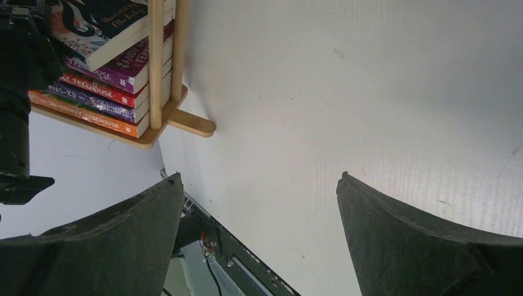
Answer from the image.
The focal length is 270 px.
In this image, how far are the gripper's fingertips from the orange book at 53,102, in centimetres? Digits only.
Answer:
34.2
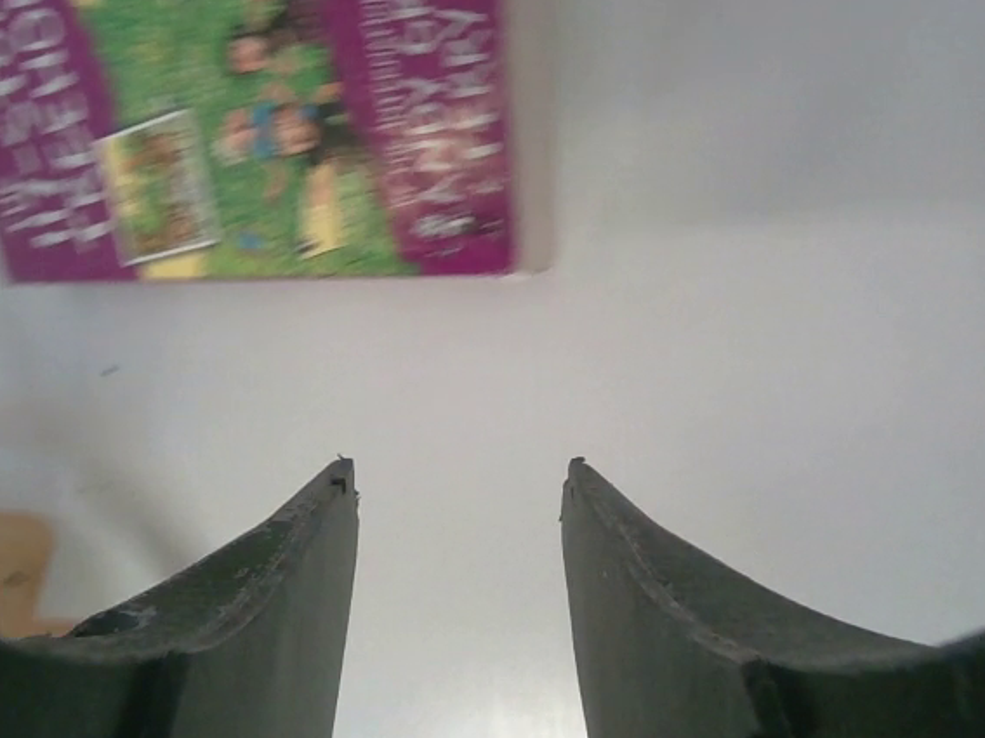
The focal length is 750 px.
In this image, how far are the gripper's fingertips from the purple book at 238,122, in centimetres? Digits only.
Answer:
11.9
